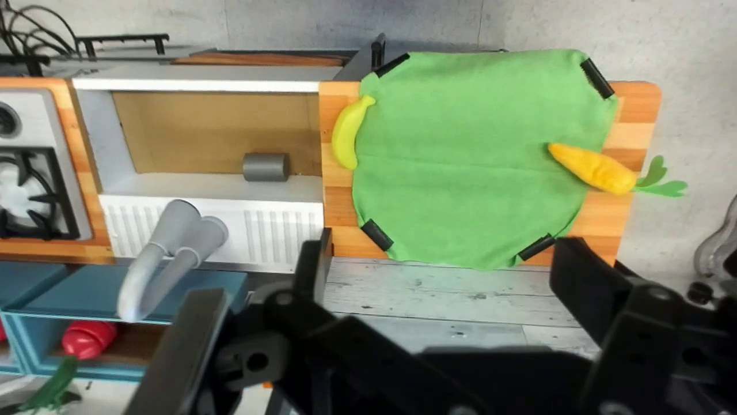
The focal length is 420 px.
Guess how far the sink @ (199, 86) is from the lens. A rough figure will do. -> 22in or so.
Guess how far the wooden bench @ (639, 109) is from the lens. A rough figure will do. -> 19in or so.
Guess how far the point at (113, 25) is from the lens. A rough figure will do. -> 44in or so.
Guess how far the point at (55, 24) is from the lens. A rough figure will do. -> 44in or so.
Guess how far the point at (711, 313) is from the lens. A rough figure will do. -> 4in or so.
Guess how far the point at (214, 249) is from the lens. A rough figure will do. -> 23in or so.
